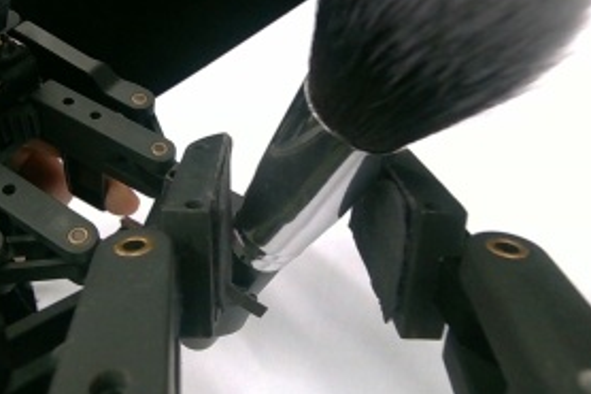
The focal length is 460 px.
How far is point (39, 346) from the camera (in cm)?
6.6
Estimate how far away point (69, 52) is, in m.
0.149
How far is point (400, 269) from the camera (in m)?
0.078
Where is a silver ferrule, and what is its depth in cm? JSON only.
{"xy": [315, 173], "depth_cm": 8.8}
